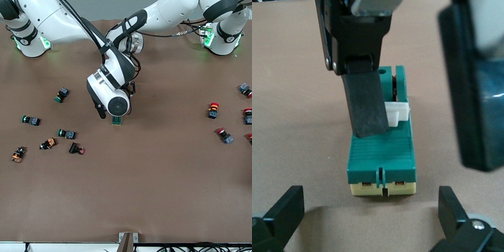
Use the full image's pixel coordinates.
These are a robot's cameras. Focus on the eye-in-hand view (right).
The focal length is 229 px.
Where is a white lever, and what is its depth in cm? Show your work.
Pixel: (397, 111)
Opposite edges: (397, 101), (397, 126)
Size in the image = 126 - 101 = 25 px
Physical size ~ 1.8 cm
Depth = focal length * physical size / size in the image = 229 * 1.8 / 25 = 16.5 cm
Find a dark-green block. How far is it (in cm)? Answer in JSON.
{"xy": [382, 153], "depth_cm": 15.0}
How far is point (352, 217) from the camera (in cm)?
14.8
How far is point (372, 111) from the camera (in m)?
0.14
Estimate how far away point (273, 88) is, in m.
0.28
